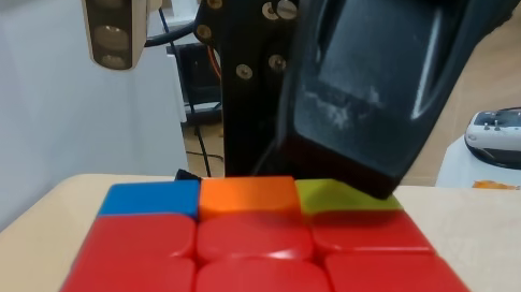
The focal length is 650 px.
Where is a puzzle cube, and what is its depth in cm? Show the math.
Location: (243, 234)
Endpoints: (197, 238), (309, 234)
Span in pixels = sqrt((309 - 197)**2 + (238 - 234)**2) = 112 px
Real span ~ 1.7 cm
Depth = focal length * real span / span in pixels = 650 * 1.7 / 112 = 9.9 cm
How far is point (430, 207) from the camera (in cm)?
67.6
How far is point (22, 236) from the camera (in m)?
0.732
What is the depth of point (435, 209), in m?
0.673
